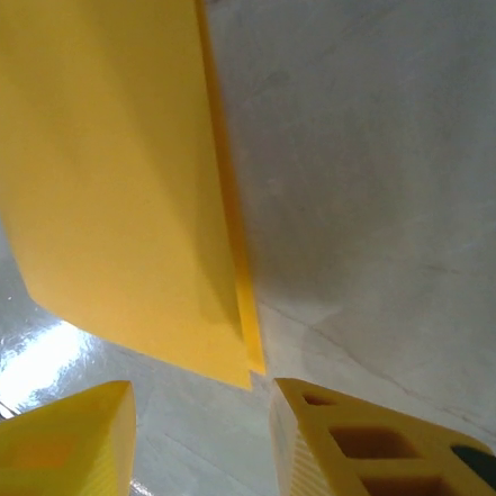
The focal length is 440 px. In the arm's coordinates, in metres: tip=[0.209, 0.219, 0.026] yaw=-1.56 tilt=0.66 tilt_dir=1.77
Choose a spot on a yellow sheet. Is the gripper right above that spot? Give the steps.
Yellow sheet: at (80, 66)
Where the gripper would land: (247, 351)
Offset right in the picture ~ -0.042 m
Offset up in the picture ~ 0.060 m
Picture right, in the arm's axes = (cos(yaw), sin(yaw)) = (cos(-1.56), sin(-1.56)) = (0.011, -1.000)
Picture up, in the arm's axes = (-sin(yaw), cos(yaw)) = (1.000, 0.011)
Move = offset right * picture right + offset up * picture up = -0.042 * (0.011, -1.000) + 0.060 * (1.000, 0.011) = (0.060, 0.043) m
New position = tip + move = (0.209, 0.219) + (0.060, 0.043) = (0.269, 0.262) m
Distance to move = sqrt(0.060**2 + 0.043**2) = 0.074 m
Lined up (within 0.02 m)? 0.074 >= 0.02, so no
